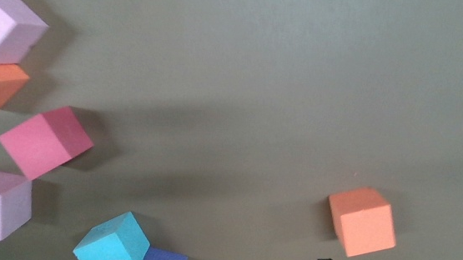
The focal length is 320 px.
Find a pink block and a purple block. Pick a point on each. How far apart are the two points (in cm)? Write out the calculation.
Pink block: pixel (46, 141), depth ≈ 35.9 cm
Purple block: pixel (3, 202), depth ≈ 38.4 cm
Offset in the image plane ≈ 10.0 cm
Depth offset = 38.4 − 35.9 = 2.5 cm
Distance = √(offset in the image plane² + depth offset²) = √(10.0² + 2.5²) = 10.3 cm
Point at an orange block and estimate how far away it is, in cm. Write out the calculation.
Location: (361, 212)
Edges: (356, 189), (370, 251)
Span in pixels = √((370 − 356)² + (251 − 189)²) = 64 px
True span ≈ 7.9 cm
Distance from the camera = focal length × true span ÷ span in pixels = 320 × 7.9 ÷ 64 = 39.5 cm
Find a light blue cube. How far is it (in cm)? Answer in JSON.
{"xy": [118, 240], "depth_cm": 39.6}
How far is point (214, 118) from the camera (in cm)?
41.1
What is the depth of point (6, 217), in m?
0.39
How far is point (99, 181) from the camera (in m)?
0.43
